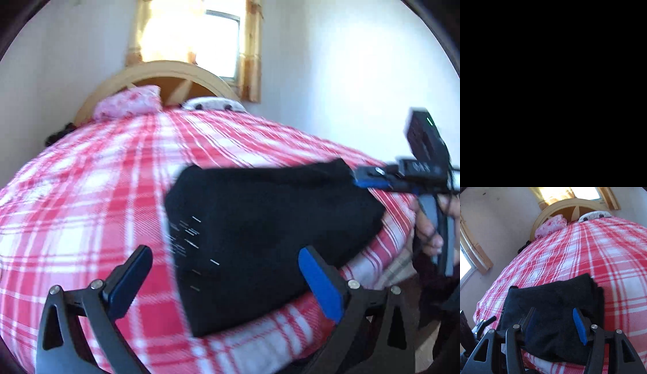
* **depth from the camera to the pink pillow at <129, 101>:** 102.5 cm
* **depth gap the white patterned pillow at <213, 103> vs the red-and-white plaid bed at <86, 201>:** 119.8 cm
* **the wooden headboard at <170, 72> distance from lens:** 137.7 cm
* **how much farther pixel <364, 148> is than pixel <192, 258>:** 109.3 cm
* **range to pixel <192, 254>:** 15.0 cm
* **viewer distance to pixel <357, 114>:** 121.2 cm
